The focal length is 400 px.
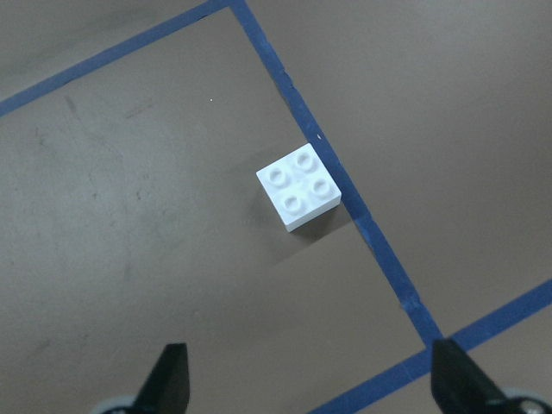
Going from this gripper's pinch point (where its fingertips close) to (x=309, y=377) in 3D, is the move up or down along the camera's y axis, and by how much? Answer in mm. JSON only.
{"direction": "down", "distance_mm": 25}

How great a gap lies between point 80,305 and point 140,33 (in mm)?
168

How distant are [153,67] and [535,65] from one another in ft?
0.732

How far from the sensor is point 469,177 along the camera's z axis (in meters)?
0.213

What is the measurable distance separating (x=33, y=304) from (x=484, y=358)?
232 mm

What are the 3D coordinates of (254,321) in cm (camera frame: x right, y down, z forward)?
(-1.2, 5.8, 20.4)

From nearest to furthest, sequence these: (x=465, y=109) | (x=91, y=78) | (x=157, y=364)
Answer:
(x=157, y=364) → (x=465, y=109) → (x=91, y=78)

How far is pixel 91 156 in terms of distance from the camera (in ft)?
0.768

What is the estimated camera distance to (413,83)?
0.229 meters

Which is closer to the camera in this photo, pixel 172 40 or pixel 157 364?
pixel 157 364

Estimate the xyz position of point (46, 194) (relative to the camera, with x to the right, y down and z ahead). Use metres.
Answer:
(-0.133, -0.007, 0.230)

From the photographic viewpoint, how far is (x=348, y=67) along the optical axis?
0.771 ft

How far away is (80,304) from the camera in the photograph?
0.213m

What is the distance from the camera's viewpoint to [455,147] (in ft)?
0.715

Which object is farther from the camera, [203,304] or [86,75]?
[86,75]

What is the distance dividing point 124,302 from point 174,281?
0.028m

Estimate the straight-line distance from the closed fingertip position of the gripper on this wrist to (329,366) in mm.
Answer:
43

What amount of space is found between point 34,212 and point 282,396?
17.0 centimetres

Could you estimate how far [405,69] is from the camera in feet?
0.761

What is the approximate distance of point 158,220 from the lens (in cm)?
22.1

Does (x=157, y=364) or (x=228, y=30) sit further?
(x=228, y=30)

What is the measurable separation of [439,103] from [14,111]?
9.99 inches

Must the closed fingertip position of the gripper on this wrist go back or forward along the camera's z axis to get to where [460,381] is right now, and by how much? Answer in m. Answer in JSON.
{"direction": "back", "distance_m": 0.037}

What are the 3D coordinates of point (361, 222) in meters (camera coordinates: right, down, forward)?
(0.044, 0.008, 0.212)

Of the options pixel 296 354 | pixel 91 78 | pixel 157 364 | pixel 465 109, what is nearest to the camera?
pixel 157 364

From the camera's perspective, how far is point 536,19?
0.233 metres

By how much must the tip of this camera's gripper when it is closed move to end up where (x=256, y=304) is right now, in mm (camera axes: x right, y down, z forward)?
(-23, -8, 46)
